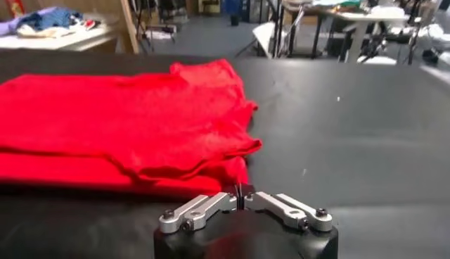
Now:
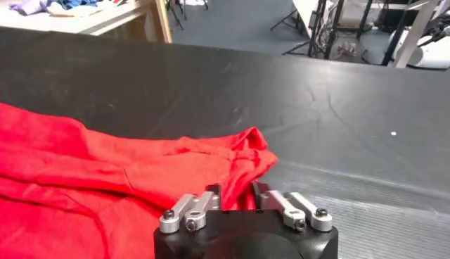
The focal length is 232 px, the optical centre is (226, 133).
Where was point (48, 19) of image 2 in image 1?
[17, 40]
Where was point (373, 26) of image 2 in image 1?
[323, 51]
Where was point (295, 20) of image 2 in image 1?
[256, 49]
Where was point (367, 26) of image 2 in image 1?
[318, 52]
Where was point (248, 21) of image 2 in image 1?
[213, 51]
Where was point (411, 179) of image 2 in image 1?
[354, 126]
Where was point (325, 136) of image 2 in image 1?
[285, 105]
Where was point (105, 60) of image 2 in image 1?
[83, 67]
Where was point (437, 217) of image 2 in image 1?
[373, 145]
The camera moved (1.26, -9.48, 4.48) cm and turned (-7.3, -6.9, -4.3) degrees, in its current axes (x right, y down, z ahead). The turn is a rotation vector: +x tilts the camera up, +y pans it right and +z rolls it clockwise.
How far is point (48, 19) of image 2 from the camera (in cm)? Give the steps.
In image 1: (17, 40)
Lens distortion: small
Corrected for the turn = (17, 40) rotated by (7.3, 6.9, 4.3) degrees = (60, 0)
Shift in y = 0 − 19 = -19 px
Pixels from centre = 0 − 133 = -133 px
Depth = (focal length × move down − pixels from centre × move ahead) ÷ shift = (232 × (-9.48) − (-133) × 4.48) ÷ (-19) = (-2199.36 − (-595.84)) ÷ (-19) = -1603.52 ÷ (-19) = 84.4 cm
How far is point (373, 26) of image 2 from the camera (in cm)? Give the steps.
In image 1: (323, 51)
Lens distortion: small
Corrected for the turn = (323, 51) rotated by (7.3, 6.9, 4.3) degrees = (372, 19)
Shift in y = 19 − 26 = -7 px, too small to triangulate
Estimated depth ≈ 318.3 cm
